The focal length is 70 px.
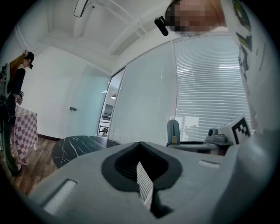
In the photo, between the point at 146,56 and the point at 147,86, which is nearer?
the point at 147,86

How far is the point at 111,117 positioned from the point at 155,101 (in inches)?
38.51

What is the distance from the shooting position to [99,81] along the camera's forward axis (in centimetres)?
184.8

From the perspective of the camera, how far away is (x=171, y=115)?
0.587 meters

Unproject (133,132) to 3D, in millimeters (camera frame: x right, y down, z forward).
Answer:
(-81, 282, 840)

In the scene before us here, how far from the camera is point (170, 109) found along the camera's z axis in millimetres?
610

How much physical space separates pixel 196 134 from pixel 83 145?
44.01 inches

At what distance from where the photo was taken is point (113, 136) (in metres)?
1.121

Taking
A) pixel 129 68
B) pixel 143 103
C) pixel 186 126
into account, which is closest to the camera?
pixel 186 126

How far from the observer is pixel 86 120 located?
163.9cm

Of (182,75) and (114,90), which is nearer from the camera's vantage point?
(182,75)

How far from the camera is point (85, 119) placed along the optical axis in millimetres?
1610

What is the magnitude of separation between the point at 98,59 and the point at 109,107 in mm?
1882

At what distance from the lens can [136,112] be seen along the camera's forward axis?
0.888 m

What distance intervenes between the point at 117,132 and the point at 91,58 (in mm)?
2496

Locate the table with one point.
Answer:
(79,146)

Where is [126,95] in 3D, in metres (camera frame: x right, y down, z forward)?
(-0.233, -0.281, 1.141)

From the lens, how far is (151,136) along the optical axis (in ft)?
2.199
